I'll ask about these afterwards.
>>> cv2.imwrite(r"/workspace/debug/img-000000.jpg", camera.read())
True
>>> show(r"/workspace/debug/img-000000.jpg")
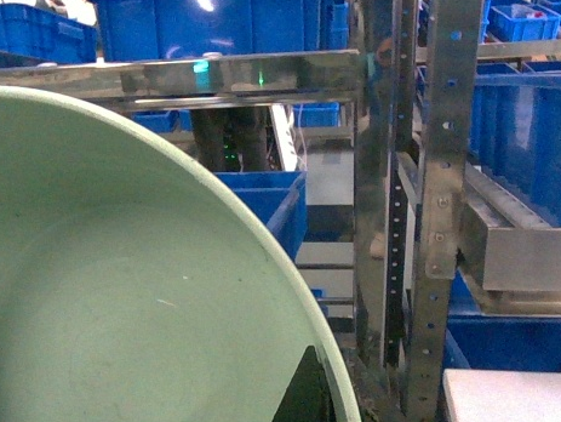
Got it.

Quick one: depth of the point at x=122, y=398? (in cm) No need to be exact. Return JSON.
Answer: {"estimate_cm": 12}
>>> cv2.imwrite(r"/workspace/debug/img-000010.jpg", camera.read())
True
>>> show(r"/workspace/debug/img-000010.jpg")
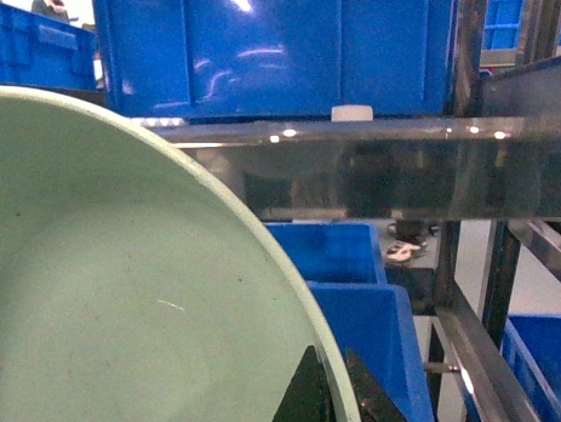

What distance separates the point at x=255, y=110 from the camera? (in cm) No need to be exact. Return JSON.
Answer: {"estimate_cm": 63}
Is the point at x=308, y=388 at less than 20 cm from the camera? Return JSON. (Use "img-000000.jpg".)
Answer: {"estimate": true}
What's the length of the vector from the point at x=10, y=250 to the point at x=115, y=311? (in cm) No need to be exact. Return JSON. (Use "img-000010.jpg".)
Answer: {"estimate_cm": 3}
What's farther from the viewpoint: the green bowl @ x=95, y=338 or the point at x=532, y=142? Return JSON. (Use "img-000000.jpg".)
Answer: {"estimate": "point at x=532, y=142"}
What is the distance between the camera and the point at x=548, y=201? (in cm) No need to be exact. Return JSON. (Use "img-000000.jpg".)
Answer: {"estimate_cm": 58}
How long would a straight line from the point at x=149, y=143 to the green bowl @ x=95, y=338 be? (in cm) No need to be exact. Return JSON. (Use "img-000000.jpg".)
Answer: {"estimate_cm": 7}
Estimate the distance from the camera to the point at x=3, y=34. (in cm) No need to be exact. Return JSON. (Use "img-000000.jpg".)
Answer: {"estimate_cm": 106}
